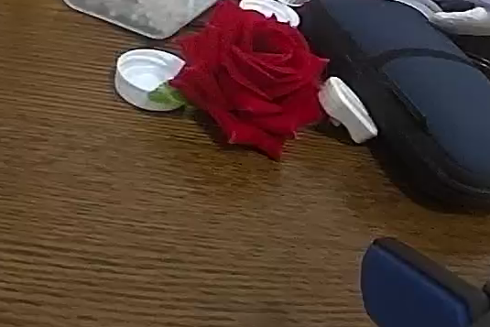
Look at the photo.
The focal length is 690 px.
Query: the red rose located at [249, 70] how wide
I need it in cm.
Result: About 5.1 cm
Query: How far away from the viewer does the red rose located at [249, 70] sit? I need it in cm.
Result: About 23.9 cm
